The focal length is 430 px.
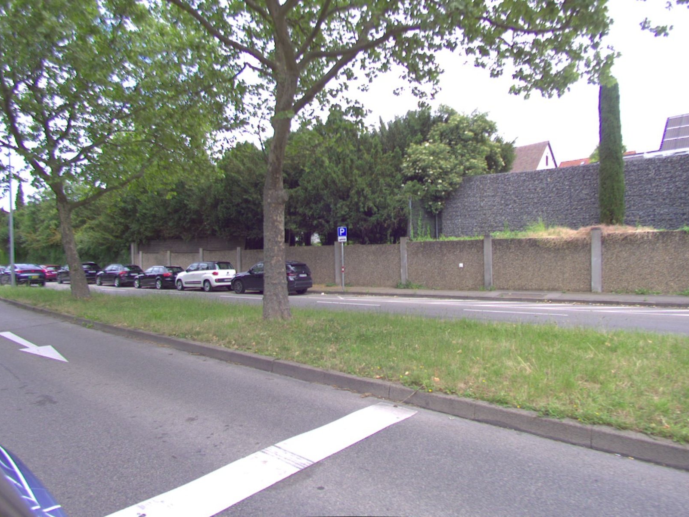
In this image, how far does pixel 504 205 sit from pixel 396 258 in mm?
5682

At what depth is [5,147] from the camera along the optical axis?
16.1 m

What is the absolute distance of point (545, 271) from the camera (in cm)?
1643

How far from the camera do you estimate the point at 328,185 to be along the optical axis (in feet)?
72.8

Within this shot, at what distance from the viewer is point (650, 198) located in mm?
16858

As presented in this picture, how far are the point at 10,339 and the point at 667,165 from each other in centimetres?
2164

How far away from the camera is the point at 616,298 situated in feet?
45.8

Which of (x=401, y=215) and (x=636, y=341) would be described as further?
(x=401, y=215)

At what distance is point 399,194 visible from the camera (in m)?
20.7

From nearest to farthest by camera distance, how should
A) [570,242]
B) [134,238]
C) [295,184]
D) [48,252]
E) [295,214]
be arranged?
1. [570,242]
2. [295,214]
3. [295,184]
4. [134,238]
5. [48,252]

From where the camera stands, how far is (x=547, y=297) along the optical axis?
14777mm

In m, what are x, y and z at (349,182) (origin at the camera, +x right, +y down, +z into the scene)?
(0.28, -3.89, 22.46)

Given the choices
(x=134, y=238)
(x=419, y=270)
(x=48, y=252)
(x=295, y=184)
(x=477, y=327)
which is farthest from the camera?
(x=48, y=252)

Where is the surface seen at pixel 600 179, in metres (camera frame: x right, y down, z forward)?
(10.18, -3.04, 16.74)

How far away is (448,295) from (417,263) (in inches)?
118

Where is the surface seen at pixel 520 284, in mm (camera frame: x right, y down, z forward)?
(7073, 1033, 17012)

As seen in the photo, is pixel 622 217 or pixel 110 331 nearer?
pixel 110 331

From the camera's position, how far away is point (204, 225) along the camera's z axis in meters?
28.9

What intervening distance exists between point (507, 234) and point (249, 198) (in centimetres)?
1424

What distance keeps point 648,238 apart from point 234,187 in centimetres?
2113

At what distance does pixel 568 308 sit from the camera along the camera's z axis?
42.6ft

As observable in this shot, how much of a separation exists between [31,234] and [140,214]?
21.4 metres

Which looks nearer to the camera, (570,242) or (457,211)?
(570,242)
